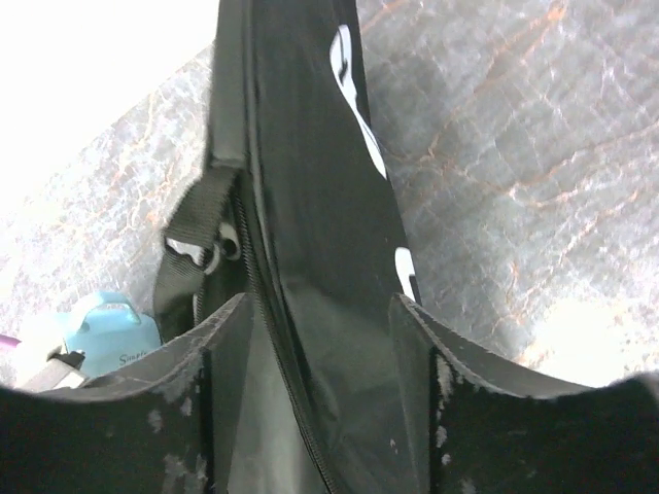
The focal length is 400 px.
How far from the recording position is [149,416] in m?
0.06

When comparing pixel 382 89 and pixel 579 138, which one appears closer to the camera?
pixel 579 138

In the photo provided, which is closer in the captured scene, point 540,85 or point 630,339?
point 630,339

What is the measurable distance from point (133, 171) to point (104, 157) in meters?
0.06

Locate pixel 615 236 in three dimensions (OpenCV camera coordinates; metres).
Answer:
(0.188, -0.008, 0.260)

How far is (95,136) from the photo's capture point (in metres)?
0.51

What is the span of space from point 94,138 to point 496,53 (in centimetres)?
47.5

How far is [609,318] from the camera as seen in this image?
0.858 feet

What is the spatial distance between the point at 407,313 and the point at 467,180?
0.21 meters

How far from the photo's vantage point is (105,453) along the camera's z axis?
0.178 feet

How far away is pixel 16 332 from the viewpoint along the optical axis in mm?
590

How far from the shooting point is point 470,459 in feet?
0.23

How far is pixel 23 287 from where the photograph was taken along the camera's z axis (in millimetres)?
584

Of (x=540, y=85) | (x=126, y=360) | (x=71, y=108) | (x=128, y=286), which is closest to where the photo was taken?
(x=540, y=85)

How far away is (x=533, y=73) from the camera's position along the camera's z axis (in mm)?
282

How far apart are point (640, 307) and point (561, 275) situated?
0.05 metres

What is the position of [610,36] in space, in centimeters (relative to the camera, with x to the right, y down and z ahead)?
(18.6, -13.9, 26.2)
